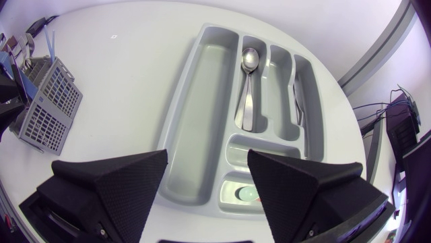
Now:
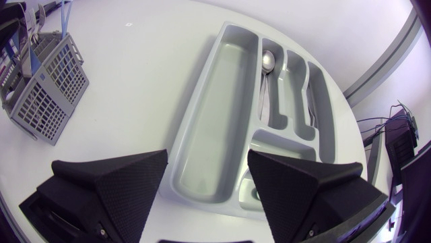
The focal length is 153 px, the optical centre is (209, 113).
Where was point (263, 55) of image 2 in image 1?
[245, 54]
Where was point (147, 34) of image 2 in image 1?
[131, 43]
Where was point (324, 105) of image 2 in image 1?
[313, 100]
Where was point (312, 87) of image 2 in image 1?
[302, 80]
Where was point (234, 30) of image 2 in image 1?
[214, 30]
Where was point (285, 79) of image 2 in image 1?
[270, 76]
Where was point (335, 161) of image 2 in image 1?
[323, 159]
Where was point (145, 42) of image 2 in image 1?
[129, 53]
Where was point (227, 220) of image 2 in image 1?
[211, 219]
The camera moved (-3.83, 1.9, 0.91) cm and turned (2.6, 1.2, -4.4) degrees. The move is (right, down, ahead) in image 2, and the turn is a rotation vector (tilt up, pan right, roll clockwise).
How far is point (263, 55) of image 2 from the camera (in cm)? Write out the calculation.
In image 1: (245, 54)
Lens distortion: too large to triangulate
Estimated depth ≈ 31.8 cm
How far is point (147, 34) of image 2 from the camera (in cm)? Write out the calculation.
In image 1: (131, 43)
Lens distortion: too large to triangulate
Estimated depth ≈ 32.2 cm
